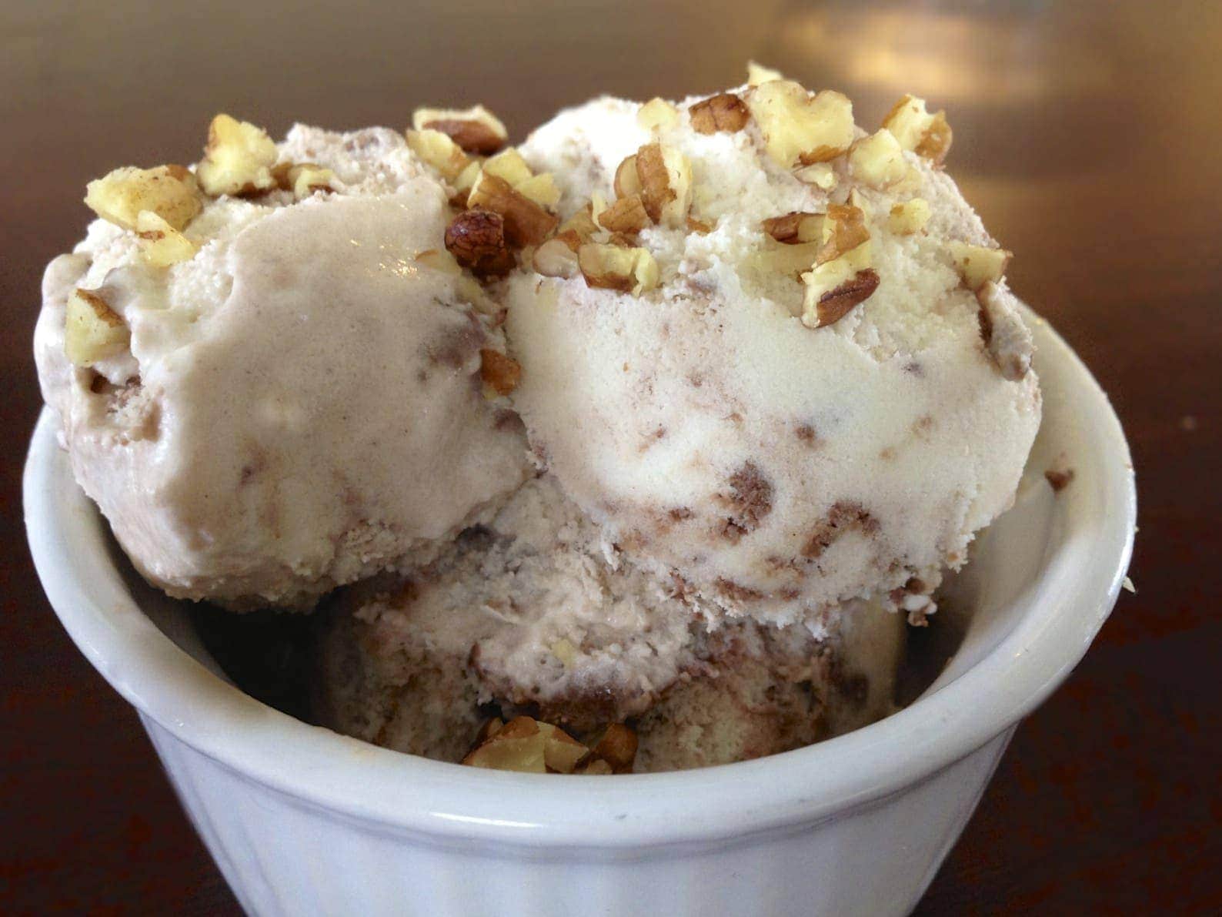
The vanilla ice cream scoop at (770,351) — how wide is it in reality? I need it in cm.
About 4.9 cm

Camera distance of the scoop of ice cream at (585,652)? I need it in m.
About 0.152 m

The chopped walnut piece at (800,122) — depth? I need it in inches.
About 5.9 in

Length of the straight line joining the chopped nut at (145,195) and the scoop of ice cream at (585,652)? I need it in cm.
About 5.4 cm

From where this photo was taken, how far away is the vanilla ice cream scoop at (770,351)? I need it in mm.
About 141 mm

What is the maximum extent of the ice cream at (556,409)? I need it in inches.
About 3.2 in

